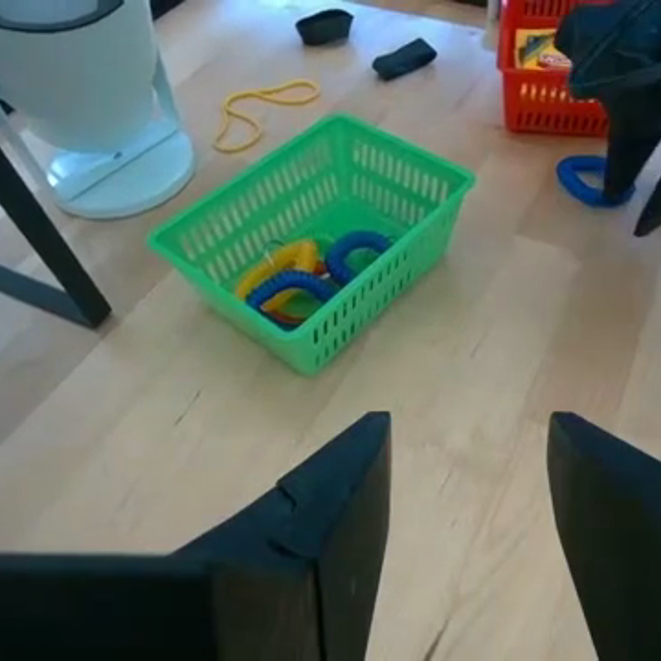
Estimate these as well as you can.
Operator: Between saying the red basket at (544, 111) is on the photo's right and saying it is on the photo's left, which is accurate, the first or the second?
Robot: The first
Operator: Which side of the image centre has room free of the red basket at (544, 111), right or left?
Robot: Left
